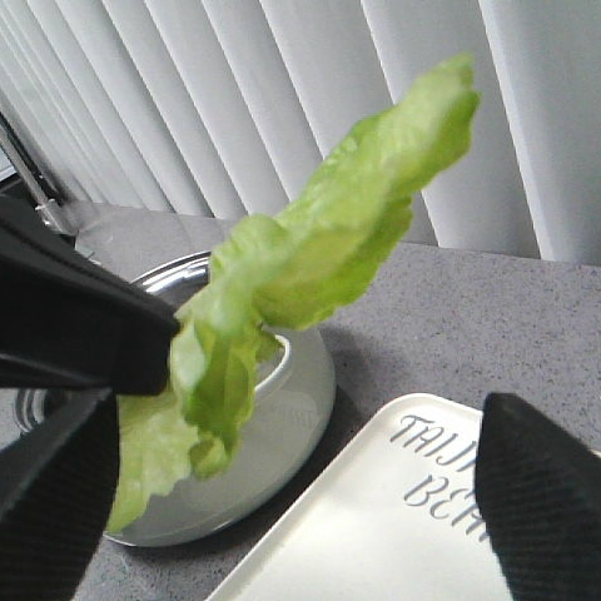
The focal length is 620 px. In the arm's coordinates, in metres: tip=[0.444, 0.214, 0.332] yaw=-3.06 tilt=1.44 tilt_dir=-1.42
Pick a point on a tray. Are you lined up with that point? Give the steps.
Tray: at (387, 526)
Going straight down, the gripper lands: below the image
Gap right in the image ≈ -0.056 m
Gap up in the image ≈ 0.193 m
Image right, in the arm's axes = (cos(yaw), sin(yaw)) = (cos(-3.06), sin(-3.06)) = (-0.997, -0.082)
Image up, in the arm's axes = (-sin(yaw), cos(yaw)) = (0.082, -0.997)
Move = gap right × image right + gap up × image up = -0.056 × (-0.997, -0.082) + 0.193 × (0.082, -0.997) = (0.072, -0.188) m
Target = tip + move = (0.444, 0.214) + (0.072, -0.188) = (0.516, 0.026) m
Distance to move = √(0.072² + (-0.188)²) = 0.201 m
Lined up (within 0.02 m)? 0.201 ≥ 0.02, so no
